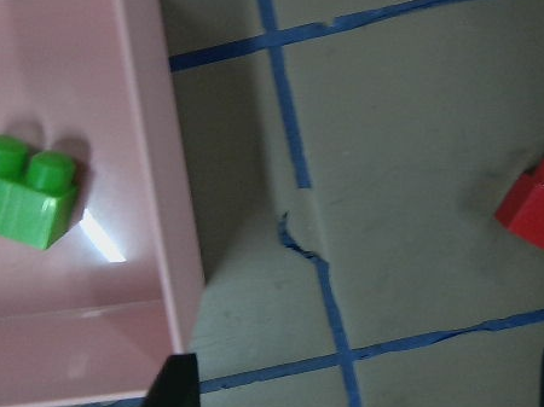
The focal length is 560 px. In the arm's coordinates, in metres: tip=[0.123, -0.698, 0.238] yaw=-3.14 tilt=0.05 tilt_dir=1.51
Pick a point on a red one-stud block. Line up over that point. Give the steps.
Red one-stud block: pixel (536, 207)
Where the gripper would land: (344, 195)
Offset right in the picture ≈ 0.126 m
Offset up in the picture ≈ -0.003 m
Picture right, in the arm's axes = (cos(yaw), sin(yaw)) = (cos(-3.14), sin(-3.14)) = (-1.000, -0.002)
Picture up, in the arm's axes = (-sin(yaw), cos(yaw)) = (0.002, -1.000)
Move = offset right × picture right + offset up × picture up = 0.126 × (-1.000, -0.002) + (-0.003) × (0.002, -1.000) = (-0.126, 0.003) m
New position = tip + move = (0.123, -0.698) + (-0.126, 0.003) = (-0.003, -0.695) m
Distance to move = √((-0.126)² + 0.003²) = 0.126 m
Already lined up (within 0.02 m)? 0.126 ≥ 0.02, so no
